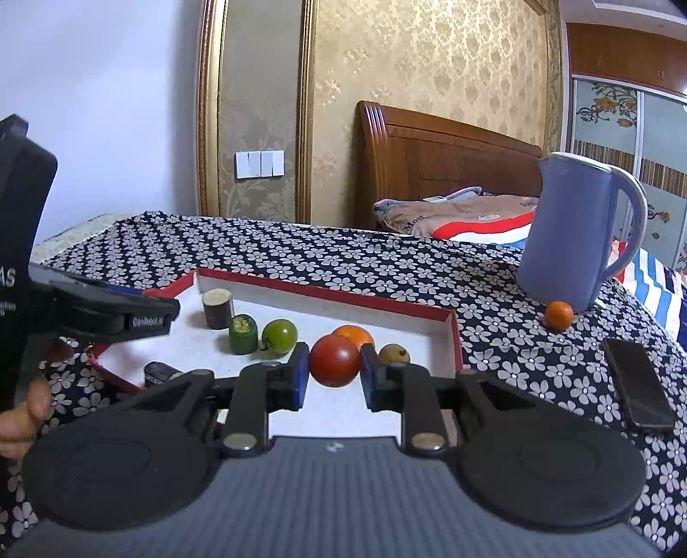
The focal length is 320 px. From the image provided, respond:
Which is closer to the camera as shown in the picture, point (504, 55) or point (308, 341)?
point (308, 341)

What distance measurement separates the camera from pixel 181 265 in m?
0.480

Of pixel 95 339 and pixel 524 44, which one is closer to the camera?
pixel 95 339

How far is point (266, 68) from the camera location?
0.917 metres

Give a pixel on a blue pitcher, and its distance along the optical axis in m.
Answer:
(573, 232), 0.370 m

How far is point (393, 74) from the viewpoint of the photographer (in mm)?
1218

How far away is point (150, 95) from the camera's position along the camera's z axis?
2.681 ft

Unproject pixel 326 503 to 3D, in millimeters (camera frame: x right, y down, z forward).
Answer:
(-1, 37, 41)

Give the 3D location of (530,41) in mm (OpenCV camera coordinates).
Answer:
(1515, -1775, 1628)

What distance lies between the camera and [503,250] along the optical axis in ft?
1.987

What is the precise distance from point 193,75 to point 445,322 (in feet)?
3.542

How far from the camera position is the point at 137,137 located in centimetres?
84.9

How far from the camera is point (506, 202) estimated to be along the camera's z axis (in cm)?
146.8

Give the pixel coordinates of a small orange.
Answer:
(559, 316)

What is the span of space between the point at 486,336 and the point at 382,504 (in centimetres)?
34.4

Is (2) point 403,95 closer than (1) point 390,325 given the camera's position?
No

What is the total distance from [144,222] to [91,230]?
17.2cm

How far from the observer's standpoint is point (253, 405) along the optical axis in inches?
2.78

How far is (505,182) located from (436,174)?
0.690 meters

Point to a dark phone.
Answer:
(639, 389)
